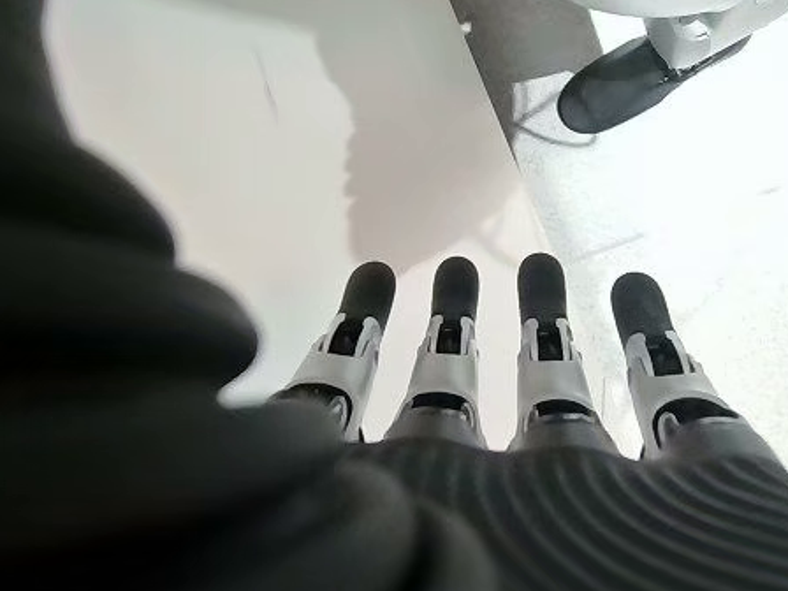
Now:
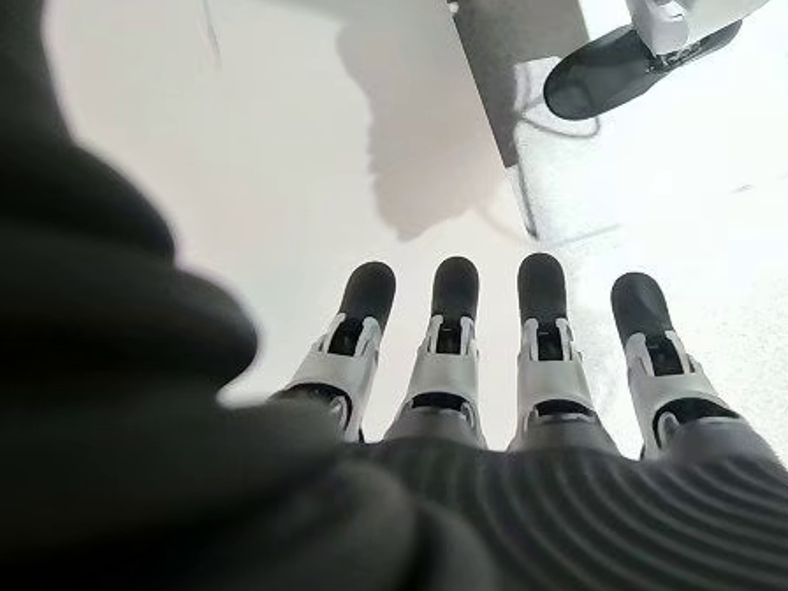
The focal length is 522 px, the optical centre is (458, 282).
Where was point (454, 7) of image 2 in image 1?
[467, 29]
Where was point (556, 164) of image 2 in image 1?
[572, 176]
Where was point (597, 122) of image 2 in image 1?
[612, 134]
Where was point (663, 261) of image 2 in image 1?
[682, 266]
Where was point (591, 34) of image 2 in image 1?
[604, 48]
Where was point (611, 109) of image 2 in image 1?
[625, 121]
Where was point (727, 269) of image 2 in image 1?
[752, 274]
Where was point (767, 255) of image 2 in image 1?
out of view
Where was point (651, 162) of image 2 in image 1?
[669, 171]
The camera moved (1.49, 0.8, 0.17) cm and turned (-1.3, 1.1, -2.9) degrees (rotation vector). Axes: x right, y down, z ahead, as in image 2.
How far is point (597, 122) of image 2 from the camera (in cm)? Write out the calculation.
Match in image 1: (612, 134)
Lens distortion: small
With the camera's turn undone = (612, 134) rotated by (1.3, -1.1, 2.9) degrees = (610, 130)
Parallax in x = 610 − 597 = 13 px
Pixels from centre = 610 − 458 = 152 px
Depth = (focal length × move right − pixels from centre × move ahead) ÷ parallax = (522 × 1.49 − 152 × 0.17) ÷ 13 = (777.78 − 25.84) ÷ 13 = 751.94 ÷ 13 = 57.8 cm
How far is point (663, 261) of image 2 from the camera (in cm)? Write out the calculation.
Match in image 1: (682, 266)
Lens distortion: small
With the camera's turn undone = (682, 266) rotated by (1.3, -1.1, 2.9) degrees = (671, 265)
Parallax in x = 671 − 663 = 8 px, too small to triangulate
Depth ≈ 59.5 cm
